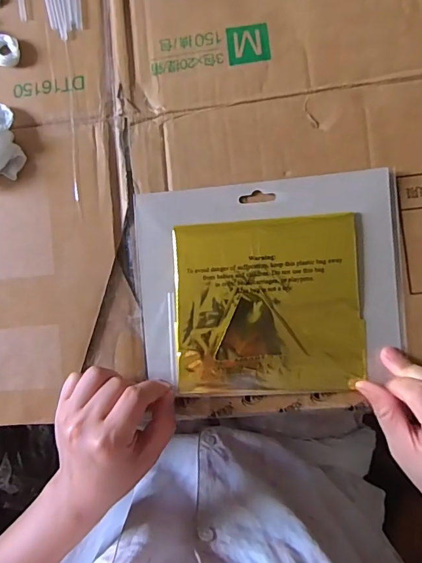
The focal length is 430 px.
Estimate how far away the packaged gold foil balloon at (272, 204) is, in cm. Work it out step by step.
Edge pixels: (138, 277), (400, 277)
Physical span ≈ 20.2 cm
Span in pixels = 400 - 138 = 262 px
Depth = focal length * physical span / span in pixels = 430 * 20.2 / 262 = 33.2 cm
